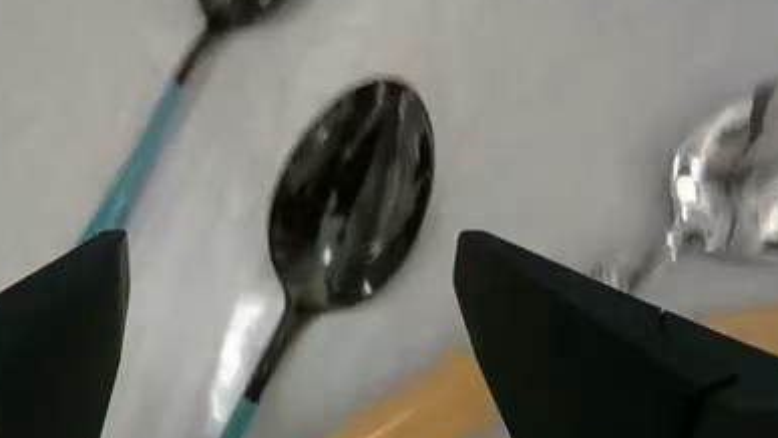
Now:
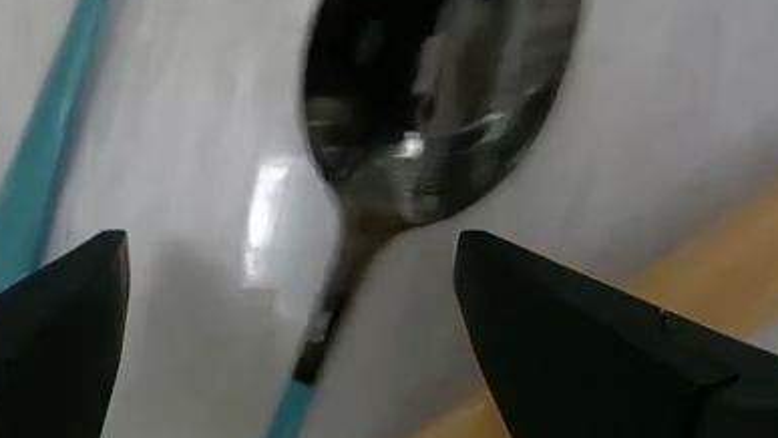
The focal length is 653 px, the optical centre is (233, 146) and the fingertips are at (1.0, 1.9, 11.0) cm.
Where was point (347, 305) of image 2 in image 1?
[281, 357]
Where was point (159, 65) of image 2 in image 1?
[180, 194]
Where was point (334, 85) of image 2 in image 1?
[288, 218]
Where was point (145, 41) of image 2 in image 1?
[172, 178]
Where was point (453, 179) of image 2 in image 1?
[352, 283]
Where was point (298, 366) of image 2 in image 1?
[247, 390]
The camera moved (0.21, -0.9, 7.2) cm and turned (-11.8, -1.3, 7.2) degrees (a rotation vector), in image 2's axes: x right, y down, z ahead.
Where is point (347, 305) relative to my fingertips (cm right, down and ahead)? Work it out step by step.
Same point in image 1: (281, 357)
Lens distortion: small
Without the rotation = (281, 357) rotated by (11.8, 1.3, -7.2) degrees = (310, 208)
Parallax in y = 208 - 305 = -97 px
Pixels from centre = 208 - 146 = 62 px
Depth = (focal length × move down - pixels from centre × move ahead) / parallax = (653 × (-0.9) - 62 × 7.2) / (-97) = (-587.7 - 446.4) / (-97) = -1034.1 / (-97) = 10.7 cm
Right of the camera = (x - centre x) × depth / focal length = (347 - 233) × 10.7 / 653 = 1.9 cm
Down from the camera = (y - centre y) × depth / focal length = (305 - 146) × 10.7 / 653 = 2.6 cm
From the fingertips = (right, down, depth) - fingertips = (1.9, 2.6, 10.7) - (1.0, 1.9, 11.0) = (0.9, 0.7, -0.3) cm
Would closing now pinch that exact spot? yes
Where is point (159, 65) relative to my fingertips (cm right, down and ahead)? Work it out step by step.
Same point in image 1: (180, 194)
Lens distortion: small
Without the rotation = (180, 194) rotated by (11.8, 1.3, -7.2) degrees = (193, 65)
Parallax in x = 193 - 159 = 34 px
Pixels from centre = 193 - 233 = -40 px
Depth = (focal length × move right - pixels from centre × move ahead) / parallax = (653 × 0.21 - (-40) × 7.2) / 34 = (137.13 - (-288)) / 34 = 425.13 / 34 = 12.5 cm
Right of the camera = (x - centre x) × depth / focal length = (159 - 233) × 12.5 / 653 = -1.4 cm
Down from the camera = (y - centre y) × depth / focal length = (65 - 146) × 12.5 / 653 = -1.6 cm
From the fingertips = (right, down, depth) - fingertips = (-1.4, -1.6, 12.5) - (1.0, 1.9, 11.0) = (-2.4, -3.5, 1.5) cm
Would closing now pinch that exact spot? no
